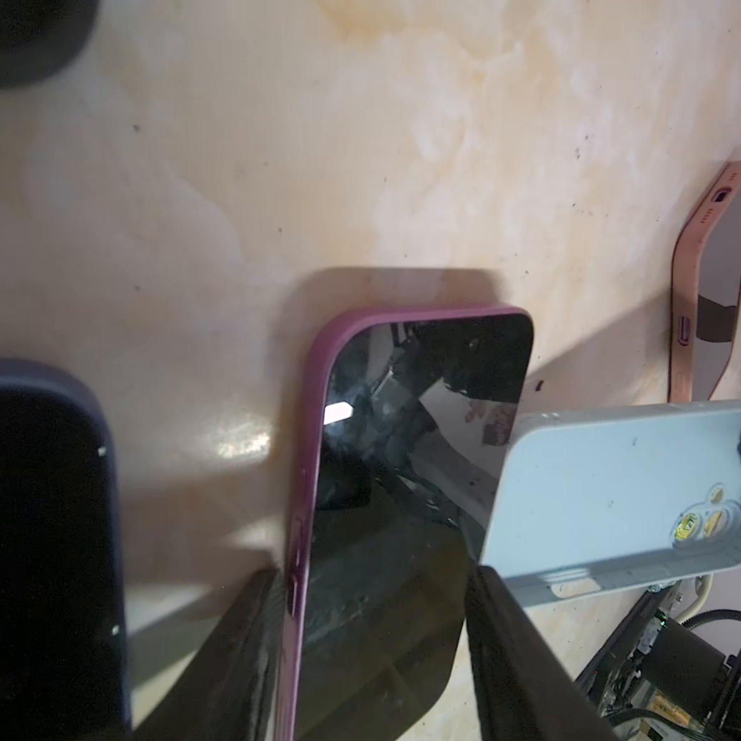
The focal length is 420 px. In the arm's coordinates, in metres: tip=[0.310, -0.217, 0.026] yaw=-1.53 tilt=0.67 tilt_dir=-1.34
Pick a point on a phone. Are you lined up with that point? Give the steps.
Phone: at (412, 391)
Where the gripper would land if lowered straight down: (339, 566)
Gap right in the image ≈ 0.021 m
Gap up in the image ≈ 0.039 m
Image right, in the arm's axes = (cos(yaw), sin(yaw)) = (cos(-1.53), sin(-1.53)) = (0.041, -0.999)
Image up, in the arm's axes = (-sin(yaw), cos(yaw)) = (0.999, 0.041)
Move = gap right × image right + gap up × image up = 0.021 × (0.041, -0.999) + 0.039 × (0.999, 0.041) = (0.040, -0.019) m
Target = tip + move = (0.310, -0.217) + (0.040, -0.019) = (0.350, -0.236) m
Length of the move = √(0.040² + (-0.019)²) = 0.044 m
Lined up (within 0.02 m)? 0.044 ≥ 0.02, so no
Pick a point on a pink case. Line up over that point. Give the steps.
Pink case: at (349, 323)
Where the gripper would land if lowered straight down: (339, 566)
Gap right in the image ≈ 0.003 m
Gap up in the image ≈ 0.058 m
Image right, in the arm's axes = (cos(yaw), sin(yaw)) = (cos(-1.53), sin(-1.53)) = (0.041, -0.999)
Image up, in the arm's axes = (-sin(yaw), cos(yaw)) = (0.999, 0.041)
Move = gap right × image right + gap up × image up = 0.003 × (0.041, -0.999) + 0.058 × (0.999, 0.041) = (0.058, -0.001) m
Target = tip + move = (0.310, -0.217) + (0.058, -0.001) = (0.368, -0.218) m
Length of the move = √(0.058² + (-0.001)²) = 0.058 m
Lined up already (within 0.02 m)? 0.058 ≥ 0.02, so no
